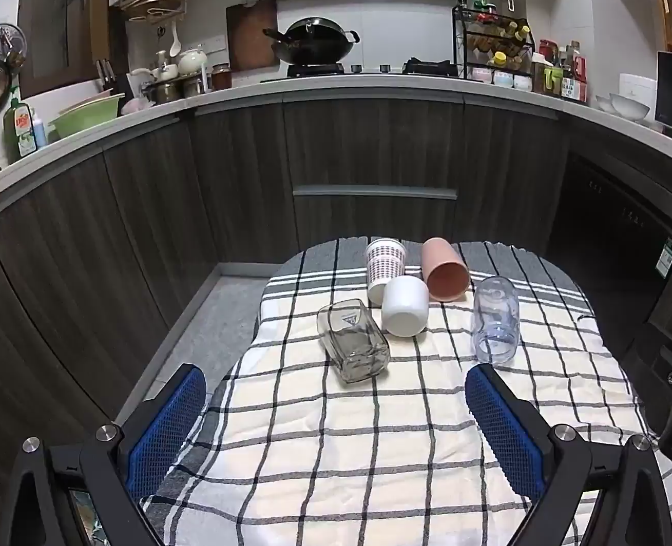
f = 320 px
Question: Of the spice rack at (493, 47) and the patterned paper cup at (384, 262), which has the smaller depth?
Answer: the patterned paper cup

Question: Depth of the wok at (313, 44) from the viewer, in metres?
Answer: 0.94m

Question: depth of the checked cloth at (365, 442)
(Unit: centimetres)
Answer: 30cm

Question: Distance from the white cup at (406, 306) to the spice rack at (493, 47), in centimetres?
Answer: 136cm

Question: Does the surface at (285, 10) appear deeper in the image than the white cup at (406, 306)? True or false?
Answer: true

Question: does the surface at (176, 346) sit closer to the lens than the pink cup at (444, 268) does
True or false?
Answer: false

